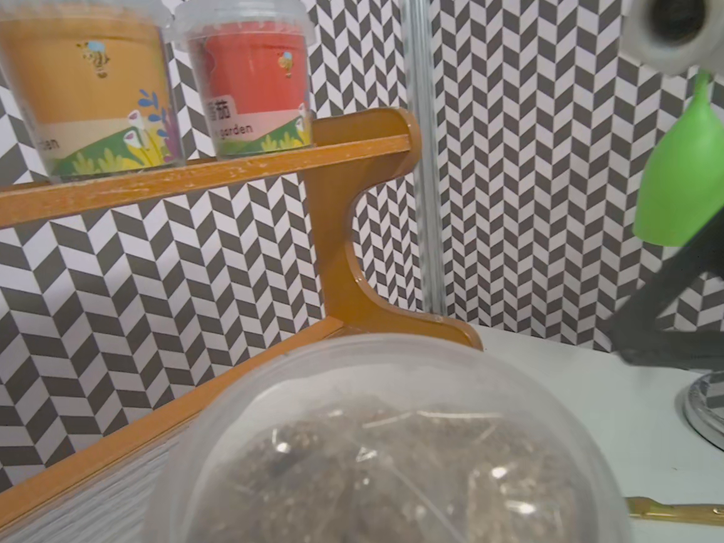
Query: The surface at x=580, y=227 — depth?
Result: Somewhere near 59.9 cm.
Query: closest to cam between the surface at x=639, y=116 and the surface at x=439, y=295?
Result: The surface at x=639, y=116, it seems.
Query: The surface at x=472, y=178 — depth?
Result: It's roughly 68.9 cm from the lens.
